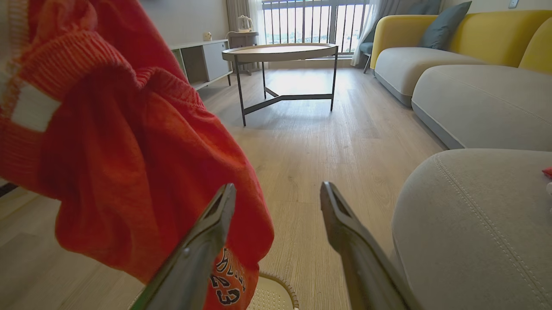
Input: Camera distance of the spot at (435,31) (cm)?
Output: It's 198.4 cm away.
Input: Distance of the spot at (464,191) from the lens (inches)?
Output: Maybe 13.3 in.
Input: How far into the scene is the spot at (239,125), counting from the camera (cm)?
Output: That's 152.8 cm.
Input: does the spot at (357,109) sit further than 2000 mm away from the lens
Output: no
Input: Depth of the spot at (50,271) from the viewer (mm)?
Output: Roughly 635 mm.
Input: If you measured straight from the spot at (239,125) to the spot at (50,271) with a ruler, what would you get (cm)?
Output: Roughly 115.7 cm.
